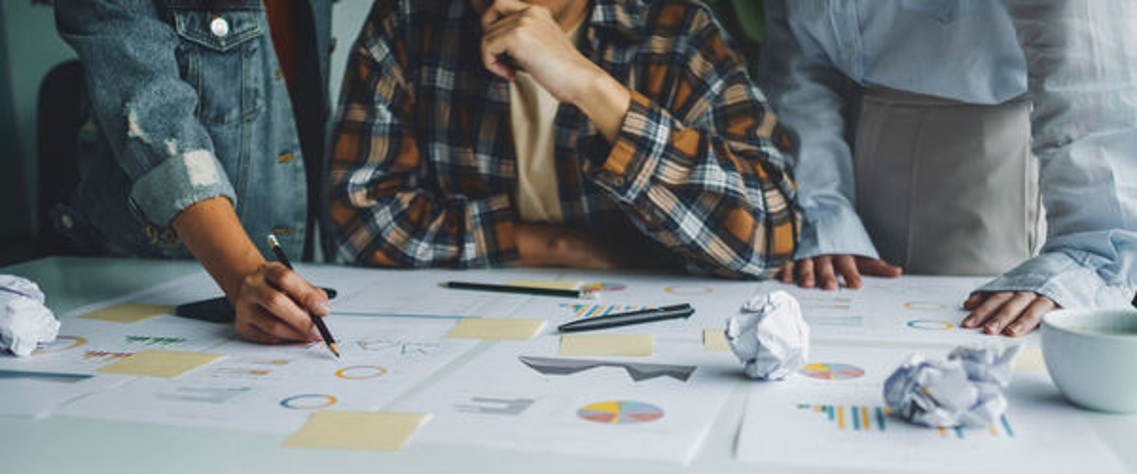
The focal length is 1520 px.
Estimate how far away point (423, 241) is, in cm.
157.5
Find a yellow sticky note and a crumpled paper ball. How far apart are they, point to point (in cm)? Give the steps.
Yellow sticky note: pixel (357, 431), depth ≈ 101.1 cm
Crumpled paper ball: pixel (952, 387), depth ≈ 98.9 cm
Offset in the image plane ≈ 39.2 cm
Depth offset = 101.1 − 98.9 = 2.2 cm
Total distance = √(offset in the image plane² + depth offset²) = √(39.2² + 2.2²) = 39.3 cm
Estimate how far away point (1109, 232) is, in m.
1.32
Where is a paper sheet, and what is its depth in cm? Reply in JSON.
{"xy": [580, 402], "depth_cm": 105.3}
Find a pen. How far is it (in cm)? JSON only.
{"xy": [518, 289], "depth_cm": 140.6}
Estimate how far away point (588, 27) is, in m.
1.60
